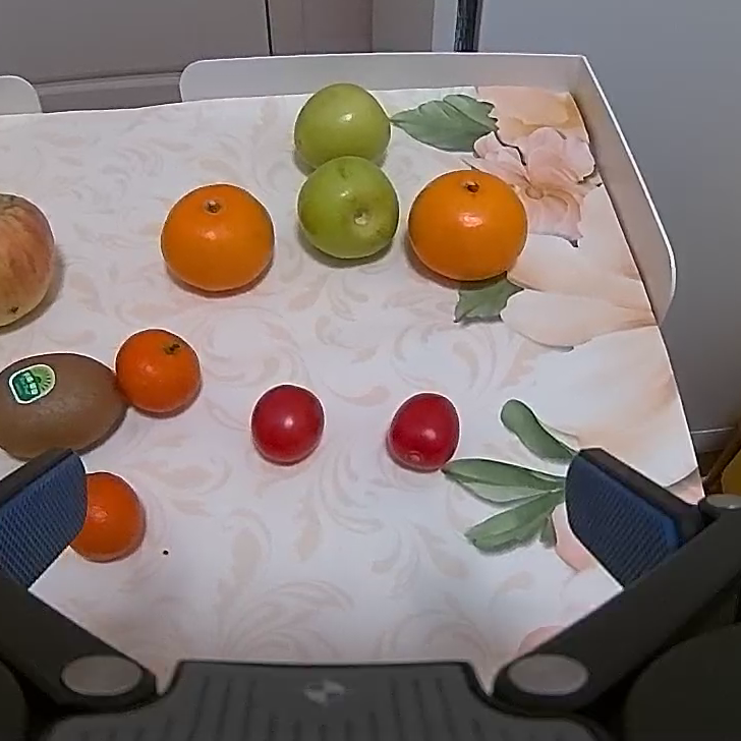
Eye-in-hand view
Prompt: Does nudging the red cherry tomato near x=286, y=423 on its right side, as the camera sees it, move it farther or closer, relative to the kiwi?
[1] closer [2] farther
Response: 1

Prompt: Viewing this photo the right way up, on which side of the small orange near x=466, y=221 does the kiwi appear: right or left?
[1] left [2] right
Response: 1

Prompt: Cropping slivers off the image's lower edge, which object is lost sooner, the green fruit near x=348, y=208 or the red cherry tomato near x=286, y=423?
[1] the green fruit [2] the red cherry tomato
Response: 2

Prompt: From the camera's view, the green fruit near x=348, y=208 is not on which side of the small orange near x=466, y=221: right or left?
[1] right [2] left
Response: 1

